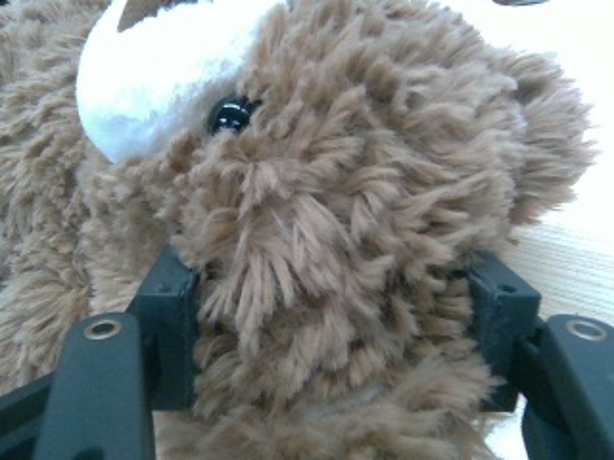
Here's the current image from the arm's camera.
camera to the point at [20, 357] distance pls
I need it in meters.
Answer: 0.102m.
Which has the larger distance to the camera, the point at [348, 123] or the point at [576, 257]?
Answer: The point at [576, 257].
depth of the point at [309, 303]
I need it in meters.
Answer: 0.073m.
